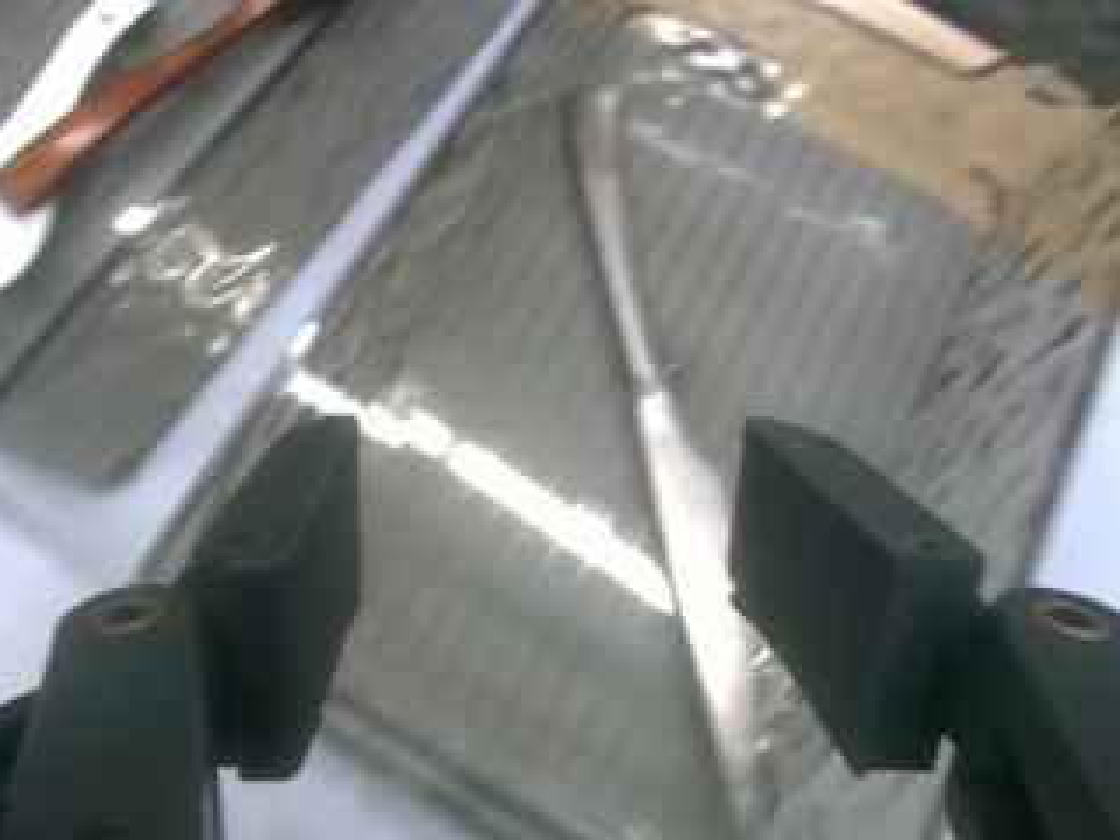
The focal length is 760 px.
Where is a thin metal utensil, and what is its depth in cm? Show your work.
Position in the image: (694, 509)
Edges: (594, 88), (755, 783)
Span in pixels = sqrt((755 - 594)^2 + (783 - 88)^2) = 713 px
Actual span: about 22.4 cm
Depth = focal length * actual span / span in pixels = 760 * 22.4 / 713 = 23.9 cm
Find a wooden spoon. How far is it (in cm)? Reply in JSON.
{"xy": [29, 180], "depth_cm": 22.7}
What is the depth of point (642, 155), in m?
0.261
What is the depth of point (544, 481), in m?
0.229
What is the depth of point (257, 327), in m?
0.238
